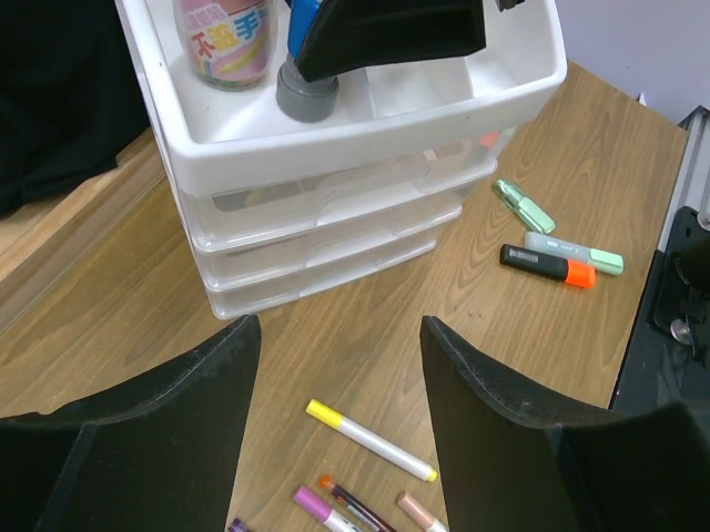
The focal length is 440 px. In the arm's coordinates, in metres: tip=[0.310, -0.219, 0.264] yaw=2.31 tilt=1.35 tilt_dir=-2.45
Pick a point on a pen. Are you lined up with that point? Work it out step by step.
Pen: at (318, 410)
Where the gripper would land if it went straight down: (296, 425)
Gap right in the picture ≈ 0.017 m
Gap up in the picture ≈ 0.011 m
Picture right, in the arm's axes = (cos(yaw), sin(yaw)) = (cos(2.31), sin(2.31)) = (-0.674, 0.739)
Picture up, in the arm's axes = (-sin(yaw), cos(yaw)) = (-0.739, -0.674)
Move = gap right × picture right + gap up × picture up = 0.017 × (-0.674, 0.739) + 0.011 × (-0.739, -0.674) = (-0.020, 0.005) m
New position = tip + move = (0.310, -0.219) + (-0.020, 0.005) = (0.290, -0.214) m
Distance to move = √((-0.020)² + 0.005²) = 0.021 m
Lined up (within 0.02 m)? 0.021 ≥ 0.02, so no
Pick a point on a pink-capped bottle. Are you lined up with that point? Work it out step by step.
Pink-capped bottle: at (227, 36)
Where the gripper would land if it went straight down: (296, 425)
Gap right in the picture ≈ -0.055 m
Gap up in the picture ≈ 0.138 m
Picture right, in the arm's axes = (cos(yaw), sin(yaw)) = (cos(2.31), sin(2.31)) = (-0.674, 0.739)
Picture up, in the arm's axes = (-sin(yaw), cos(yaw)) = (-0.739, -0.674)
Move = gap right × picture right + gap up × picture up = -0.055 × (-0.674, 0.739) + 0.138 × (-0.739, -0.674) = (-0.065, -0.134) m
New position = tip + move = (0.310, -0.219) + (-0.065, -0.134) = (0.245, -0.353) m
Distance to move = √((-0.065)² + (-0.134)²) = 0.149 m
Lined up (within 0.02 m)? 0.149 ≥ 0.02, so no
